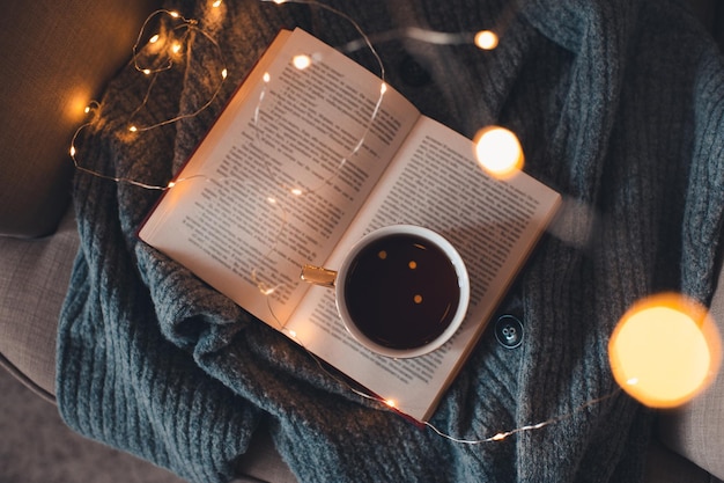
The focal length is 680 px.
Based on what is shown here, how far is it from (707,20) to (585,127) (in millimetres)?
274

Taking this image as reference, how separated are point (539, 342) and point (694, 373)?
6.3 inches

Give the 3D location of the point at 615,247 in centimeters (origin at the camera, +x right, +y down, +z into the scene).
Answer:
(28, 1, 74)

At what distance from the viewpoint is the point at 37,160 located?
76 cm

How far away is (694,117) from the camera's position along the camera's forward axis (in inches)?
30.2

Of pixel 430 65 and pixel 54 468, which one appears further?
pixel 54 468

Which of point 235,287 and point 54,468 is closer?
point 235,287

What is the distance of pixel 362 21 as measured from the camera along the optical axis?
809 mm

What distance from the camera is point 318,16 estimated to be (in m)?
0.80

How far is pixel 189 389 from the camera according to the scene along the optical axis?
76cm

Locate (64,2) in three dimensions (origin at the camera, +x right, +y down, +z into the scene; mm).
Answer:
(-316, -252, 716)

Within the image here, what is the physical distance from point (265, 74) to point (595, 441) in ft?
1.82

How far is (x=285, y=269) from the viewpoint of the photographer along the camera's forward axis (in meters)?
0.75

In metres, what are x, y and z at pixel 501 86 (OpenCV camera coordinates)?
(0.16, -0.18, 0.78)

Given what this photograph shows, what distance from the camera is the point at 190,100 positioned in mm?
778

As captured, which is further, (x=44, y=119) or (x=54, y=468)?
(x=54, y=468)

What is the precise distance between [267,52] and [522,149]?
1.04ft

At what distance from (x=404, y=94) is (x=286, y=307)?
290mm

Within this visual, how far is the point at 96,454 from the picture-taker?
112 centimetres

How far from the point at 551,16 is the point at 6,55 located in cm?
58

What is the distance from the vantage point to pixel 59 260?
847 mm
